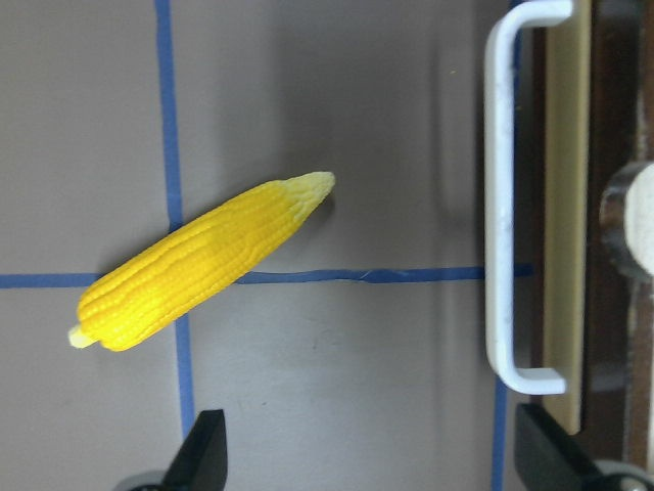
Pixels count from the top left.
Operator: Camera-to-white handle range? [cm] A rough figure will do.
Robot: 22 cm
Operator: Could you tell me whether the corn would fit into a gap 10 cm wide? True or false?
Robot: true
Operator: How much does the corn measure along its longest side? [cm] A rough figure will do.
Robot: 20 cm
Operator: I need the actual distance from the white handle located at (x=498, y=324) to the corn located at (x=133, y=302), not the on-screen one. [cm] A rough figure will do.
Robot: 21 cm
